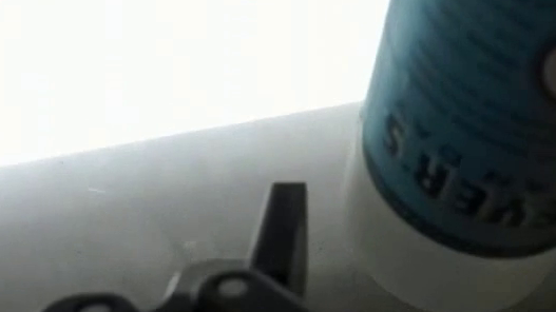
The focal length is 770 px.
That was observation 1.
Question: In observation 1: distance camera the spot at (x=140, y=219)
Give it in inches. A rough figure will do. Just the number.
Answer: 19

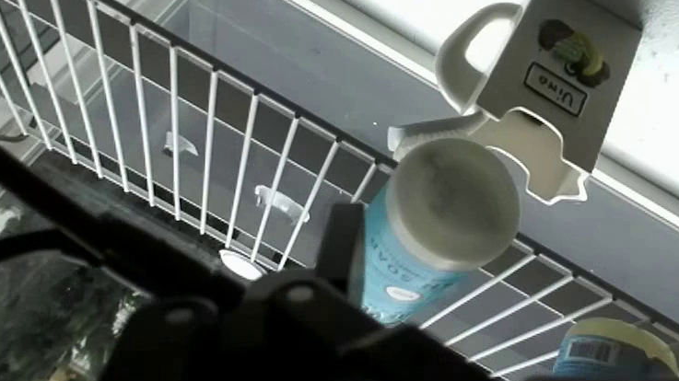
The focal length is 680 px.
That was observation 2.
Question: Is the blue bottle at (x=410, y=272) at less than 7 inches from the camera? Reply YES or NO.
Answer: NO

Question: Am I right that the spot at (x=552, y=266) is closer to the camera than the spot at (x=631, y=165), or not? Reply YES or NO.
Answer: YES

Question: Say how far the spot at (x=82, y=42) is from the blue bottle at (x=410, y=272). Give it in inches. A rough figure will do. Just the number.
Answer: 11

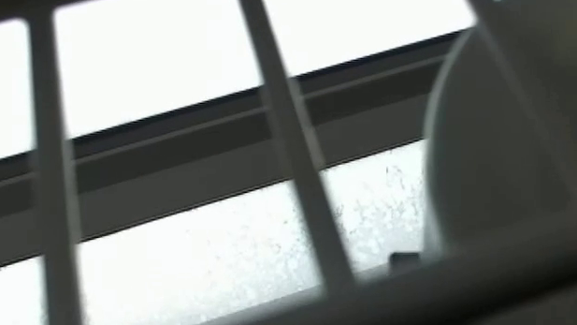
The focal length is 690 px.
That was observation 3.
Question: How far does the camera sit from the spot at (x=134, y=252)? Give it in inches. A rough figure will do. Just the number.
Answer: 20

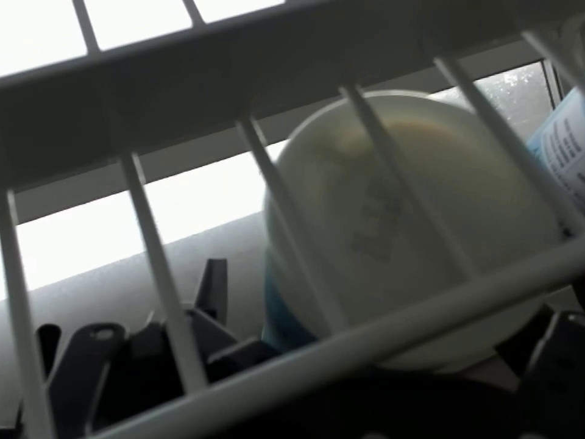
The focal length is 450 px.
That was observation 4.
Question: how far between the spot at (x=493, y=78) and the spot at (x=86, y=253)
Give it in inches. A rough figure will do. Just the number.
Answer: 22

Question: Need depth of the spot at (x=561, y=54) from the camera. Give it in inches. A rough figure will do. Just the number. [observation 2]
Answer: 22

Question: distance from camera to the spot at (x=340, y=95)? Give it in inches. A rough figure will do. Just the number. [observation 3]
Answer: 19

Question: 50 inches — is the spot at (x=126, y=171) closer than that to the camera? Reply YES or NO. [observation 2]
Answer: YES

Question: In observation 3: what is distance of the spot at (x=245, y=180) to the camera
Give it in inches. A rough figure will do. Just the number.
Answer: 20

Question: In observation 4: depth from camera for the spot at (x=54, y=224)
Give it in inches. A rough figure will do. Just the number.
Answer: 19

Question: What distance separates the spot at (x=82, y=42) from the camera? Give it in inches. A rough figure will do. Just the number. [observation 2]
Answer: 18

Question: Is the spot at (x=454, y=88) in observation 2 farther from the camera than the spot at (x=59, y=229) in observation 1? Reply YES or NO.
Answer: YES

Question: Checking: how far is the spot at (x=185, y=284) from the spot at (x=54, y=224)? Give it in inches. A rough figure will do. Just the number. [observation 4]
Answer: 6

